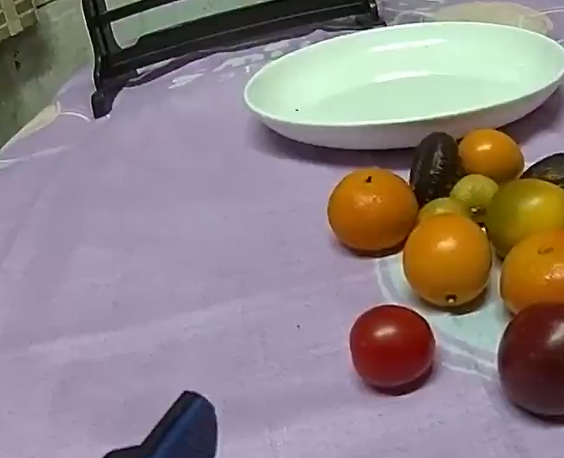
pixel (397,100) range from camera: 39.9 cm.
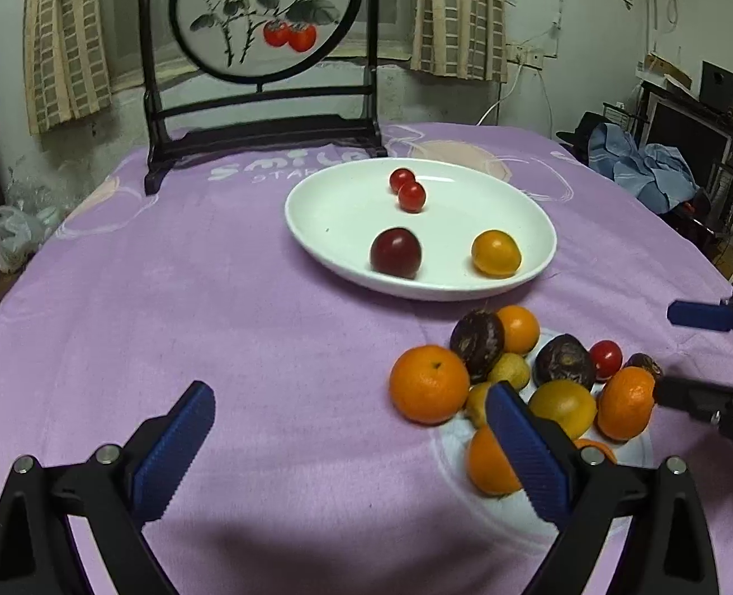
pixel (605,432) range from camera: 15.8 cm.
